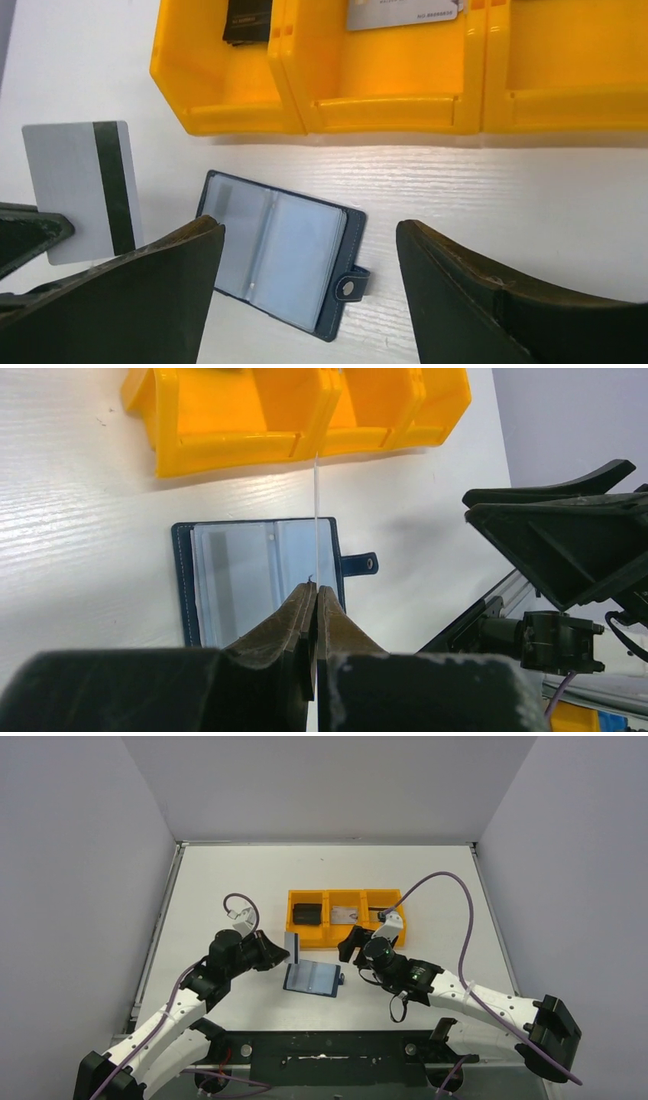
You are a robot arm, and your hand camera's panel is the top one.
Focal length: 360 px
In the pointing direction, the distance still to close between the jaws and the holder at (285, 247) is 6 centimetres.
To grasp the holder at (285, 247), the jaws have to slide left.
